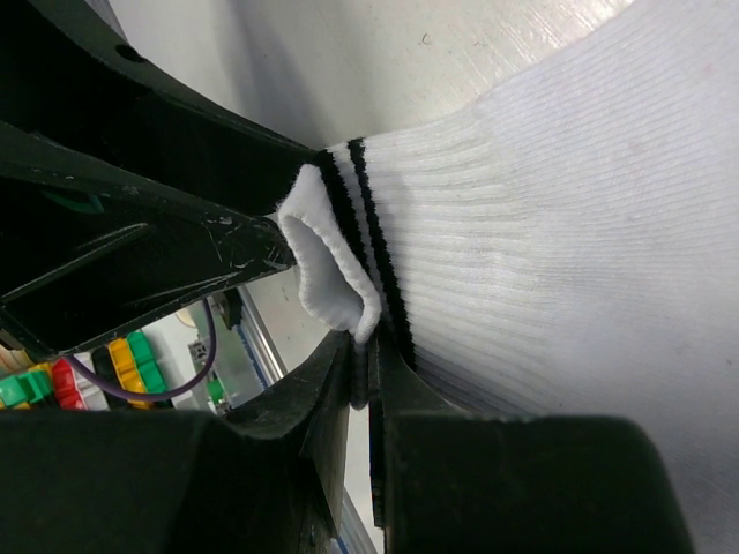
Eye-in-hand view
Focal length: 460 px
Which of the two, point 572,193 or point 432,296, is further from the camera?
Point 432,296.
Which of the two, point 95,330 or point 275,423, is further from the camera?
Point 95,330.
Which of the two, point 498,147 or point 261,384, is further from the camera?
Point 261,384.
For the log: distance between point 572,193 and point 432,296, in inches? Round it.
About 2 inches.
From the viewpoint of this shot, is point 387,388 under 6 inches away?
Yes.
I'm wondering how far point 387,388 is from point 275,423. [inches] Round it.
About 1 inch.
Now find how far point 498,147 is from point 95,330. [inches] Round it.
About 5 inches.
